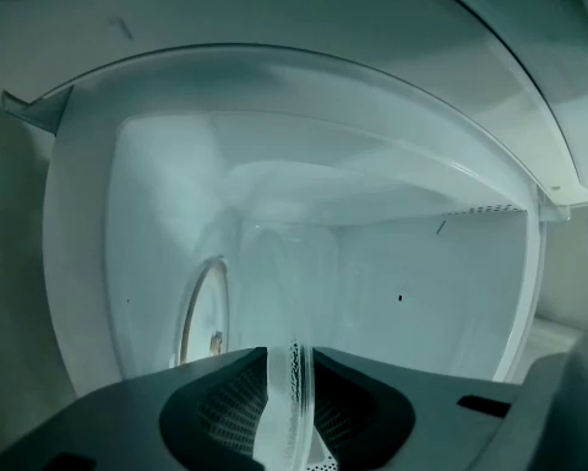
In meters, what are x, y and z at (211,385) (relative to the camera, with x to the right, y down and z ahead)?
(-0.028, 0.052, 0.049)

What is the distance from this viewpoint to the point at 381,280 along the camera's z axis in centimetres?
20.0

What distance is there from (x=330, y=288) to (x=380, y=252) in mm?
121

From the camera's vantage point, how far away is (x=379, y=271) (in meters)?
0.205

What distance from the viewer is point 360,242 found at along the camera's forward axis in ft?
0.802

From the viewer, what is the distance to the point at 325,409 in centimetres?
6.9

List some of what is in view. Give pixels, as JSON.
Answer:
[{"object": "round ring", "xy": [201, 323]}]

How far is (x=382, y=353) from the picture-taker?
179 millimetres

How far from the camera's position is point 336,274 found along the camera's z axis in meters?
0.299

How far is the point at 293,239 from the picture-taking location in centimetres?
29.3

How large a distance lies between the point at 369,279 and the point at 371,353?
9.6 centimetres

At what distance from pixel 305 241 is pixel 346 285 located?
3.69 inches

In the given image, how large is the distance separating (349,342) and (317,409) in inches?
7.71

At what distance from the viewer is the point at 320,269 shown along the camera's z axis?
298 mm

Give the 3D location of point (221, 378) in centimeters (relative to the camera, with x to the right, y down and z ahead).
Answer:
(-2.7, 5.3, 5.4)
